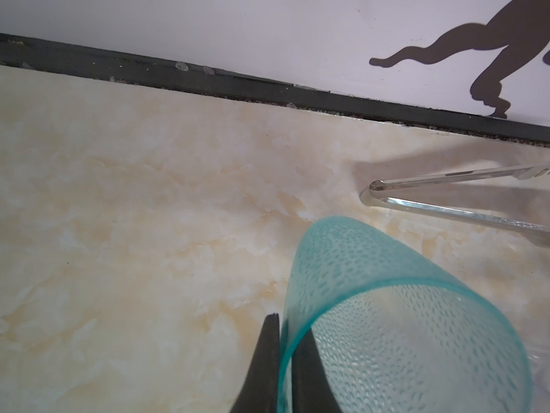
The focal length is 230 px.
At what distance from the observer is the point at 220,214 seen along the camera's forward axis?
0.201 metres

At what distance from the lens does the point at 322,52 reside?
21.9 centimetres

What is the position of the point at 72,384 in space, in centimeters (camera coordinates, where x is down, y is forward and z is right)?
(11.4, 17.0, -13.9)

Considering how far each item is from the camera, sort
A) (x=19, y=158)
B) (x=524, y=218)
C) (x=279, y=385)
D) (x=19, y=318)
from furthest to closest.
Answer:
(x=524, y=218), (x=19, y=158), (x=19, y=318), (x=279, y=385)

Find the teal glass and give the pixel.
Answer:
(395,322)

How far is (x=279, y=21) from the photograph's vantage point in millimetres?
197

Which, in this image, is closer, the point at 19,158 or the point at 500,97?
the point at 19,158

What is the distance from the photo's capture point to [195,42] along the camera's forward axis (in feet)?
0.726

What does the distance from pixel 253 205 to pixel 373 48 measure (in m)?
0.180

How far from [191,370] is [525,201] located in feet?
1.141

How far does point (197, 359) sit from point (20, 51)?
31.0cm

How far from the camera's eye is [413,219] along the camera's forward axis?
0.216m

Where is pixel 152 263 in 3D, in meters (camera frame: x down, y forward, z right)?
(0.042, 0.189, -0.097)

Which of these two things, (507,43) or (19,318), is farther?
(507,43)

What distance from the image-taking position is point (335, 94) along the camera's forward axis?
0.256 metres

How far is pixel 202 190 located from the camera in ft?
0.669

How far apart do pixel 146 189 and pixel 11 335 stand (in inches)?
4.97

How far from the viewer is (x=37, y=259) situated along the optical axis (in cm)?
18.2
